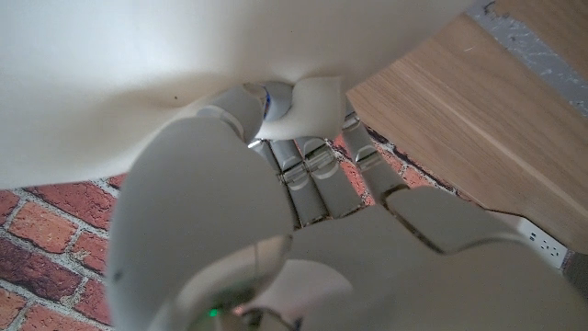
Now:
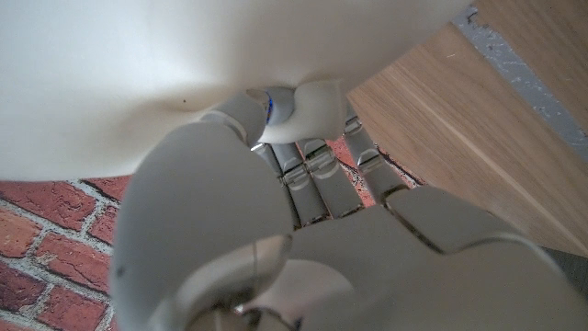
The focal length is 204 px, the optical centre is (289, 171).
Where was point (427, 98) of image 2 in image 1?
[445, 96]
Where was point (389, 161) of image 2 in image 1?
[407, 161]
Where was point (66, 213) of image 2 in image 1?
[97, 214]
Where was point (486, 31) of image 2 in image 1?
[507, 21]
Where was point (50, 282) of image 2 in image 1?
[84, 276]
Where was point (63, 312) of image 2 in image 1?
[96, 303]
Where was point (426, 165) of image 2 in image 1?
[449, 165]
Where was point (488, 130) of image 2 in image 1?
[517, 128]
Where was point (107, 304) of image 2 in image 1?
hidden
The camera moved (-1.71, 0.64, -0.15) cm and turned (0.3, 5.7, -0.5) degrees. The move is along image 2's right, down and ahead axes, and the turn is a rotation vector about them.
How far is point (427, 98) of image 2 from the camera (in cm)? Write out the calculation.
In image 1: (445, 96)
Lens distortion: small, but non-square pixels can throw off triangulation
Depth by eye ≈ 27.8 cm
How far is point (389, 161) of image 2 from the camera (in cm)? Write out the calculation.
In image 1: (407, 161)
Lens distortion: small
Corrected for the turn = (407, 161) rotated by (-0.3, -5.7, 0.5) degrees = (381, 163)
Shift in x = 381 - 389 = -8 px, too small to triangulate
Depth by eye ≈ 49.6 cm
